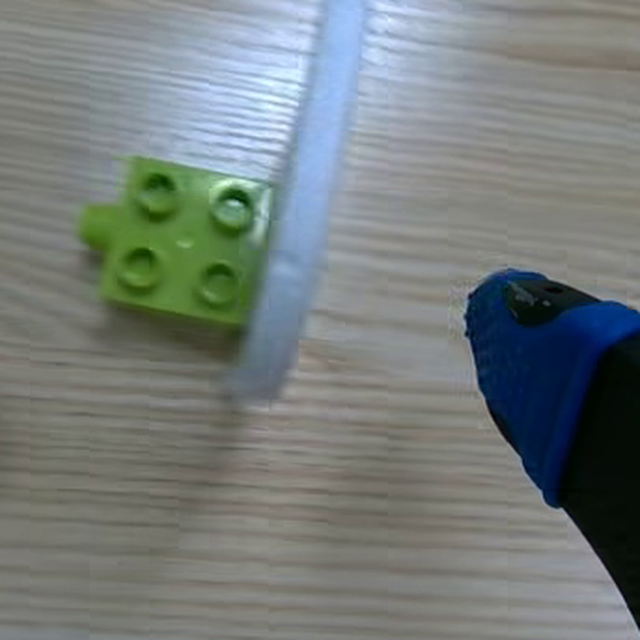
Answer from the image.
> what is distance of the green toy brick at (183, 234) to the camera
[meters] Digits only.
0.156
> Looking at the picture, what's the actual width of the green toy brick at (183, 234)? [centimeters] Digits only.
4.0
